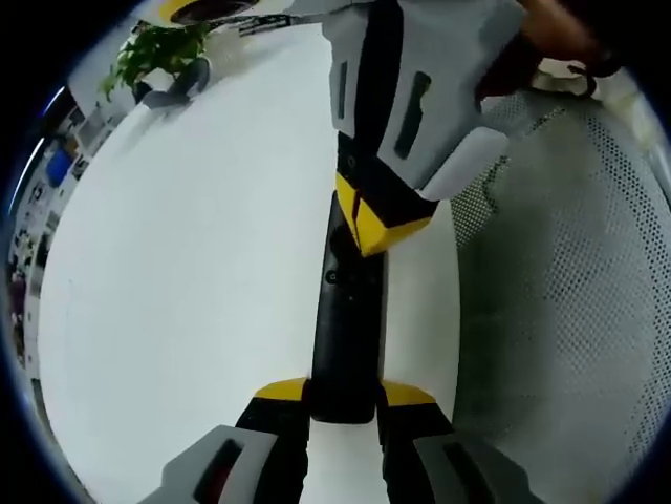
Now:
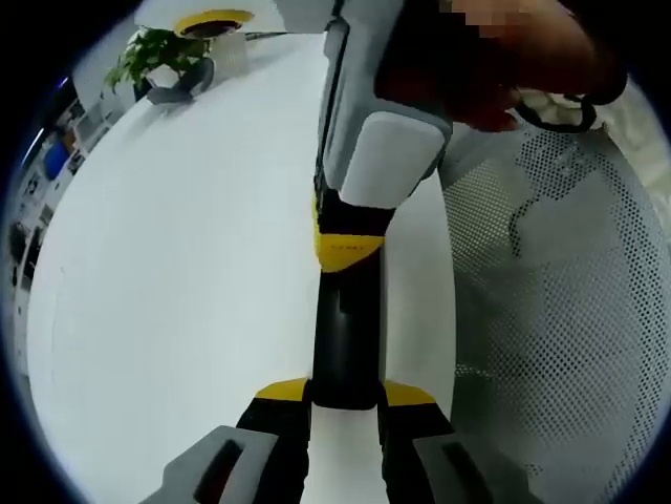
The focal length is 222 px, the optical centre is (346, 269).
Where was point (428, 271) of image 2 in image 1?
[430, 262]
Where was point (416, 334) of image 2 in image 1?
[418, 328]
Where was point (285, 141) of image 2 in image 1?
[283, 135]
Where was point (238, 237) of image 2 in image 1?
[239, 235]
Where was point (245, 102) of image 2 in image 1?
[243, 98]
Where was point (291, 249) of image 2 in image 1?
[291, 244]
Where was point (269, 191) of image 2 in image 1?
[269, 187]
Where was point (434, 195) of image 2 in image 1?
hidden
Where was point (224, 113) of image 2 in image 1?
[223, 111]
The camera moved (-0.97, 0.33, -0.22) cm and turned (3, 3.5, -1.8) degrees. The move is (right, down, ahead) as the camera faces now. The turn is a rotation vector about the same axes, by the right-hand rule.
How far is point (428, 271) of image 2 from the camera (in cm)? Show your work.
Same point in image 1: (430, 262)
Lens distortion: small
Without the rotation = (430, 262) rotated by (-3, -3.5, 1.8) degrees = (415, 276)
Shift in x = 415 - 428 = -13 px
Pixels from centre = 415 - 346 = 69 px
Depth = (focal length × move right - pixels from centre × move ahead) / shift = (222 × (-0.97) - 69 × (-0.22)) / (-13) = (-215.34 - (-15.18)) / (-13) = -200.16 / (-13) = 15.4 cm
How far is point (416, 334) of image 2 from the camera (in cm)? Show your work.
Same point in image 1: (418, 328)
Lens distortion: small
Without the rotation = (418, 328) rotated by (-3, -3.5, 1.8) degrees = (402, 342)
Shift in x = 402 - 416 = -14 px
Pixels from centre = 402 - 346 = 56 px
Depth = (focal length × move right - pixels from centre × move ahead) / shift = (222 × (-0.97) - 56 × (-0.22)) / (-14) = (-215.34 - (-12.32)) / (-14) = -203.02 / (-14) = 14.5 cm
